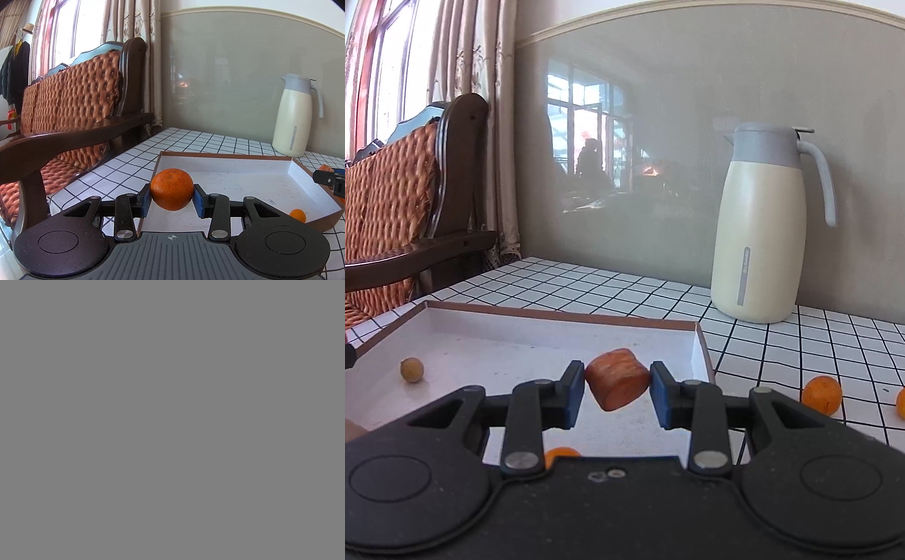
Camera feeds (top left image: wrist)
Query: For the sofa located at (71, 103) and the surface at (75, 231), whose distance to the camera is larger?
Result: The sofa located at (71, 103)
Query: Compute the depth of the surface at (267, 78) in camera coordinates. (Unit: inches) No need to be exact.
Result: 20 in
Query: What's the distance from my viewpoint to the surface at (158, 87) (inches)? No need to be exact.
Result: 26 in
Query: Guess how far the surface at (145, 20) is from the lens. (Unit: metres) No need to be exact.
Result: 0.55 m
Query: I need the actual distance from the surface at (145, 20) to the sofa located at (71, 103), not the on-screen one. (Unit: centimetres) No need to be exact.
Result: 54 cm
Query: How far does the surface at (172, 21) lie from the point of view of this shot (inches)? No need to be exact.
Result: 22 in
